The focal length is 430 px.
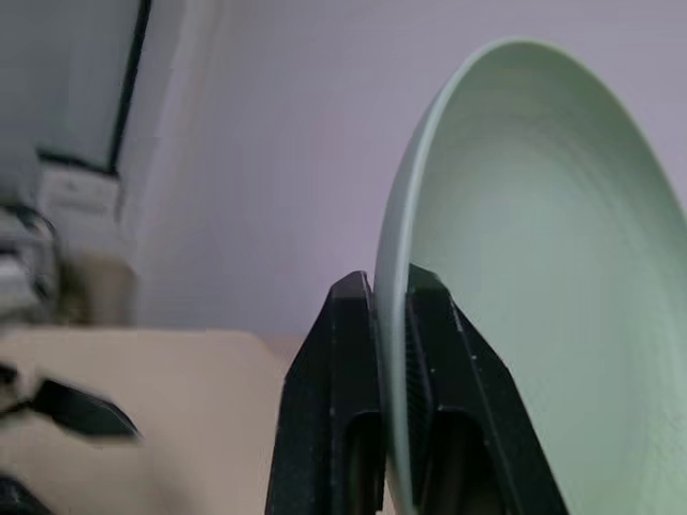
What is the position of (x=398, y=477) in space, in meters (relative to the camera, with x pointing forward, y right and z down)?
(0.065, 0.009, 0.034)

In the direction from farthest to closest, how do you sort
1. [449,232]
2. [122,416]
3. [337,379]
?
[122,416]
[449,232]
[337,379]

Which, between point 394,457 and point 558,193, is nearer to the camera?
point 394,457

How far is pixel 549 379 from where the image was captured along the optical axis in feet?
0.476

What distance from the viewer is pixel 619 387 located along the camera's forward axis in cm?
16.3

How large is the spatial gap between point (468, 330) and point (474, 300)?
0.211 feet

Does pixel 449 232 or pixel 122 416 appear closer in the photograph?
pixel 449 232

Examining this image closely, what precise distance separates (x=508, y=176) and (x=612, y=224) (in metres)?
0.062

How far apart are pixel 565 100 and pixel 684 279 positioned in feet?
0.319

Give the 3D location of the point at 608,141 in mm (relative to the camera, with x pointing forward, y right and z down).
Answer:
(159, 102, -45)

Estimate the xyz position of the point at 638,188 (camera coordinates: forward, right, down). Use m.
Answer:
(0.168, 0.121, -0.028)

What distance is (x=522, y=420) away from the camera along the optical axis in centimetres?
6.0

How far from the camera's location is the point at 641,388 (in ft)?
0.544

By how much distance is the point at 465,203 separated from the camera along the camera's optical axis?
0.128 m

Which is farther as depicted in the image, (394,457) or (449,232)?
(449,232)

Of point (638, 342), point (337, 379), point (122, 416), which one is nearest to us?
point (337, 379)

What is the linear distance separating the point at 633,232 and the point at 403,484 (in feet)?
0.528

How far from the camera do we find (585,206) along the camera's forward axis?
0.161 meters

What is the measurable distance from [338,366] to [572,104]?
13.5 centimetres

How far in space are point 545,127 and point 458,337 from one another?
0.111 metres

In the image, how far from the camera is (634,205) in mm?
170

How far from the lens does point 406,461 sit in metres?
0.065

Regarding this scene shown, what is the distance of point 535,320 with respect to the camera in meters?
0.144
